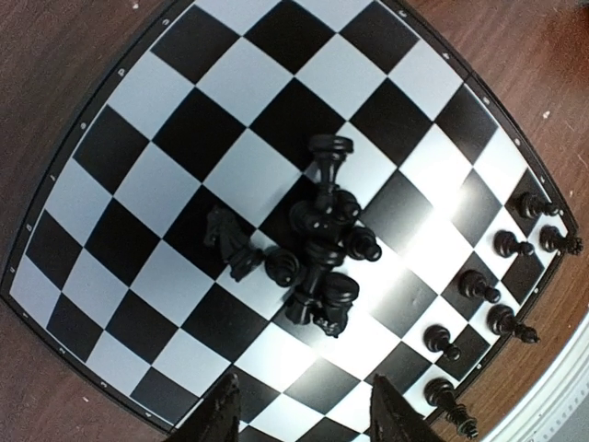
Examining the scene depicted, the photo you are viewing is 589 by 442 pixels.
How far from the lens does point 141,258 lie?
5.19 inches

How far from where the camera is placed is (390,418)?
0.220ft

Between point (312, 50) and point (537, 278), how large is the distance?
19.1 cm

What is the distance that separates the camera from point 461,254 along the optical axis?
15.1cm

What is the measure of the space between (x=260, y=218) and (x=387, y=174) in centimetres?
6.2

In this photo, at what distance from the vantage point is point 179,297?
137mm

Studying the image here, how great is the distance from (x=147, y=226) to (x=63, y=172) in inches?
2.16

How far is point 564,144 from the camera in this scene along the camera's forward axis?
169 millimetres

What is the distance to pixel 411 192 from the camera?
14.2 cm

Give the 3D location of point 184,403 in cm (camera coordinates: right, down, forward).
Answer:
(-6.6, 9.7, 14.7)

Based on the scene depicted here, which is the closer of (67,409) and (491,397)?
(67,409)

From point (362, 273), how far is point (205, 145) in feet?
0.305

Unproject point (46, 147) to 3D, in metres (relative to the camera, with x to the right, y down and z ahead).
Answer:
(-0.146, -0.047, 0.131)

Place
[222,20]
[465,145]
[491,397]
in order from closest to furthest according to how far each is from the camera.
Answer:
[222,20]
[465,145]
[491,397]

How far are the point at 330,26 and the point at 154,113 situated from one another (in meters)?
0.092

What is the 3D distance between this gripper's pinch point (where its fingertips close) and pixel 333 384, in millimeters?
70

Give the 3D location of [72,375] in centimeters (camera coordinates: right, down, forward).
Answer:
(-15.5, 9.7, 15.3)

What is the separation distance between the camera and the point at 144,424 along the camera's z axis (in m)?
0.164

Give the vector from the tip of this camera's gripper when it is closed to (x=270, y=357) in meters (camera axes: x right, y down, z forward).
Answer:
(-0.018, 0.011, 0.054)

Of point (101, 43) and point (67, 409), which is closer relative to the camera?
point (101, 43)

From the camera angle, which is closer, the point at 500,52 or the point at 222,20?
the point at 222,20

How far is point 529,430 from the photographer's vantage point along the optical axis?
0.702ft

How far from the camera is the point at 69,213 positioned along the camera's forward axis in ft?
0.406

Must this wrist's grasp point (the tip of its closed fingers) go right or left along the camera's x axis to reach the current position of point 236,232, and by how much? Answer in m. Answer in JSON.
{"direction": "left", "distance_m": 0.029}

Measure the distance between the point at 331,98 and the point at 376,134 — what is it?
0.026m

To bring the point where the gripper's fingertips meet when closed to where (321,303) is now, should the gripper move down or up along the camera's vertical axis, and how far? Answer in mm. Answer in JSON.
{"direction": "up", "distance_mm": 20}

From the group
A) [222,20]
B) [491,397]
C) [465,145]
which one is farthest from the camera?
[491,397]
